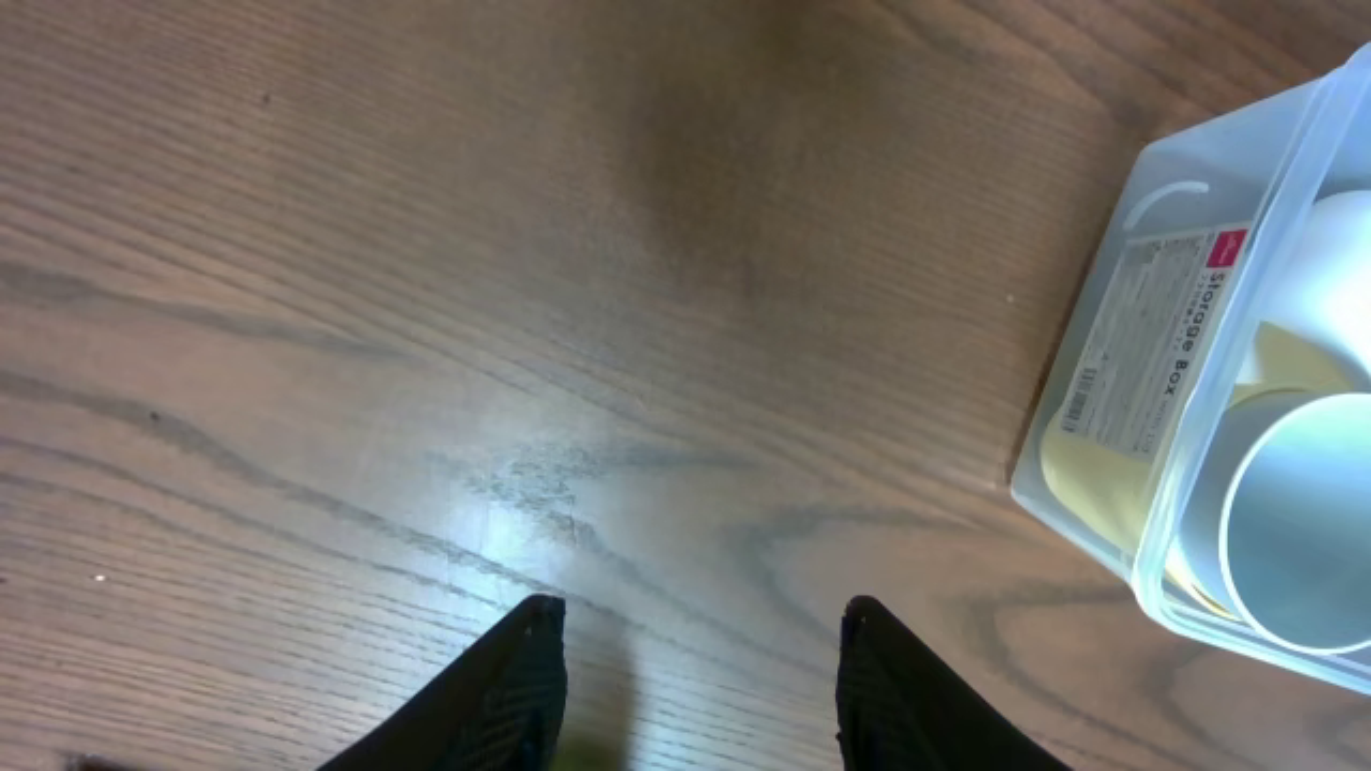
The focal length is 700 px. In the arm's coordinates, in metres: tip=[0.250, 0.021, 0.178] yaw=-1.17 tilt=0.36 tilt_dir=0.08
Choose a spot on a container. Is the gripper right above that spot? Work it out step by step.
Container: pixel (1168, 341)
Going straight down, the gripper lands at: (633, 419)
Error right in the picture ~ 0.162 m
Error up in the picture ~ 0.036 m
Picture right, in the arm's axes = (cos(yaw), sin(yaw)) = (cos(-1.17), sin(-1.17)) = (0.390, -0.921)
Picture up, in the arm's axes = (-sin(yaw), cos(yaw)) = (0.921, 0.390)
Move = error right * picture right + error up * picture up = 0.162 * (0.390, -0.921) + 0.036 * (0.921, 0.390) = (0.096, -0.135) m
New position = tip + move = (0.250, 0.021) + (0.096, -0.135) = (0.346, -0.114) m
Distance to move = sqrt(0.096**2 + (-0.135)**2) = 0.166 m
Lined up (within 0.02 m)? 0.166 >= 0.02, so no
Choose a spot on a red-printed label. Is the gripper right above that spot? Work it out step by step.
Red-printed label: pixel (1230, 238)
Going straight down, the gripper lands at: (633, 419)
Error right in the picture ~ 0.171 m
Error up in the picture ~ 0.066 m
Picture right, in the arm's axes = (cos(yaw), sin(yaw)) = (cos(-1.17), sin(-1.17)) = (0.390, -0.921)
Picture up, in the arm's axes = (-sin(yaw), cos(yaw)) = (0.921, 0.390)
Move = error right * picture right + error up * picture up = 0.171 * (0.390, -0.921) + 0.066 * (0.921, 0.390) = (0.127, -0.132) m
New position = tip + move = (0.250, 0.021) + (0.127, -0.132) = (0.377, -0.111) m
Distance to move = sqrt(0.127**2 + (-0.132)**2) = 0.183 m
Lined up (within 0.02 m)? 0.183 >= 0.02, so no
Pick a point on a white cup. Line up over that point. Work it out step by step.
White cup: pixel (1277, 512)
Going straight down, the gripper lands at: (633, 419)
Error right in the picture ~ 0.191 m
Error up in the picture ~ -0.015 m
Picture right, in the arm's axes = (cos(yaw), sin(yaw)) = (cos(-1.17), sin(-1.17)) = (0.390, -0.921)
Picture up, in the arm's axes = (-sin(yaw), cos(yaw)) = (0.921, 0.390)
Move = error right * picture right + error up * picture up = 0.191 * (0.390, -0.921) + (-0.015) * (0.921, 0.390) = (0.061, -0.182) m
New position = tip + move = (0.250, 0.021) + (0.061, -0.182) = (0.311, -0.161) m
Distance to move = sqrt(0.061**2 + (-0.182)**2) = 0.192 m
Lined up already (within 0.02 m)? 0.192 >= 0.02, so no
